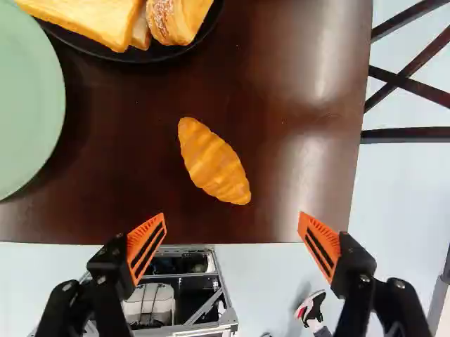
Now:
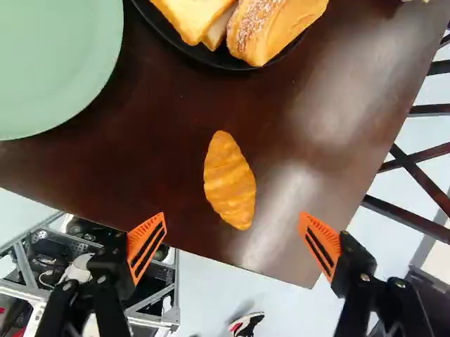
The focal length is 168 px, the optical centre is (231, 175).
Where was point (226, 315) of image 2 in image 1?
[288, 302]
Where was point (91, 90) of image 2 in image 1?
[54, 128]
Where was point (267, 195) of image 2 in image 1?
[258, 163]
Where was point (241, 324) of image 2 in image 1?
[306, 307]
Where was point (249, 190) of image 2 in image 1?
[230, 161]
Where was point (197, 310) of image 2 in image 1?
[257, 308]
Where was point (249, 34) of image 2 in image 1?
[164, 15]
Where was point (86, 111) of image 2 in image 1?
[61, 149]
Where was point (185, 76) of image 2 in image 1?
[132, 84]
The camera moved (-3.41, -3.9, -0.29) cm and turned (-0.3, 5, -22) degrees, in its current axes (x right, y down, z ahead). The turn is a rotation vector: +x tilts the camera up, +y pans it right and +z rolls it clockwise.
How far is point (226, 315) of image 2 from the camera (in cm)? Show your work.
Match in image 1: (288, 302)
Lens distortion: small
Without the rotation = (288, 302) rotated by (0.3, -5, 22) degrees = (222, 308)
Shift in y = 308 - 315 = -7 px, too small to triangulate
Depth ≈ 121.4 cm
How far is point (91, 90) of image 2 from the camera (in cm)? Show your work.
Match in image 1: (54, 128)
Lens distortion: small
Without the rotation = (54, 128) rotated by (0.3, -5, 22) degrees = (55, 50)
Shift in y = 50 - 90 = -40 px
Pixels from centre = 50 - 175 = -125 px
Depth = (focal length * move down - pixels from centre * move ahead) / shift = (168 * (-3.9) - (-125) * (-0.29)) / (-40) = (-655.2 - 36.25) / (-40) = -691.45 / (-40) = 17.3 cm
